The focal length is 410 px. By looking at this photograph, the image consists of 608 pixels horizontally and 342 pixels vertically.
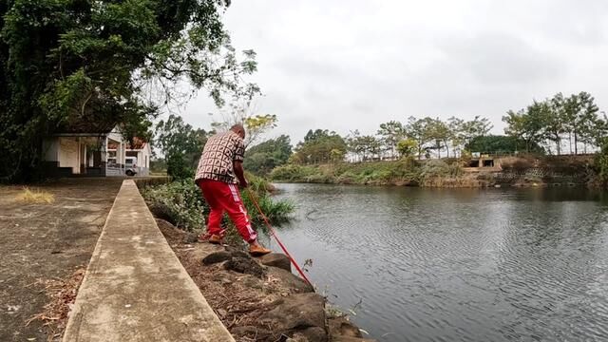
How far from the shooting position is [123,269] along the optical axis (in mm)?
2463

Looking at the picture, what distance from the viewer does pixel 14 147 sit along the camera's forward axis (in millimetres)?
11094

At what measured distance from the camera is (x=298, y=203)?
25469 mm

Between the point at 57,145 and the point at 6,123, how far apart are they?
6.34 meters

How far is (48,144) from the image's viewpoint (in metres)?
16.0

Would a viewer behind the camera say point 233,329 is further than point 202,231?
No

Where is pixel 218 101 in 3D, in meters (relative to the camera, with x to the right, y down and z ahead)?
(-2.86, -2.35, 13.94)

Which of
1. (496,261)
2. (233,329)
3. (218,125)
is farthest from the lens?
(218,125)

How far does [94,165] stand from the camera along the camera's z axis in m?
25.4

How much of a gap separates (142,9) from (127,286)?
9.56 meters

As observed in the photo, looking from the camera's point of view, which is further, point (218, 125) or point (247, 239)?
point (218, 125)

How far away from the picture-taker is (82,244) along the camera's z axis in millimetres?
3988

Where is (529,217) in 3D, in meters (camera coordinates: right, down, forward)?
(9.83, 2.01, 18.06)

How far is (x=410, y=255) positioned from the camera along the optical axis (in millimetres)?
11133

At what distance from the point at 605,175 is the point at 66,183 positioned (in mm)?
46157

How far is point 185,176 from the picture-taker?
17.1 meters

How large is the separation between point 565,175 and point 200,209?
4889 cm

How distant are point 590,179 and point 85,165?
1875 inches

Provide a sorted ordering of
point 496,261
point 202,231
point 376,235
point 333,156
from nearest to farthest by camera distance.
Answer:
point 202,231
point 496,261
point 376,235
point 333,156

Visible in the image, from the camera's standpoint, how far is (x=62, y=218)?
5.51m

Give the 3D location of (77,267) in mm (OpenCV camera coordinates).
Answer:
(-1768, 752, 3236)

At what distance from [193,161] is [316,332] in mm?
45578

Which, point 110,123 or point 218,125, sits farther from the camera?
point 218,125
